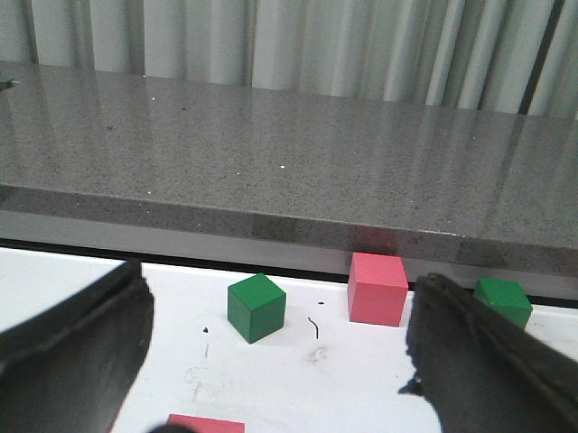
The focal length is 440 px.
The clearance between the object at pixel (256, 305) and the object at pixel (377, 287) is 7.8 cm.
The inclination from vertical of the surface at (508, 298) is 88°.
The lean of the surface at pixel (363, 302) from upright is 1°.
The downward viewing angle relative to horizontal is 30°.
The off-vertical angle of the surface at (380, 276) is 90°.
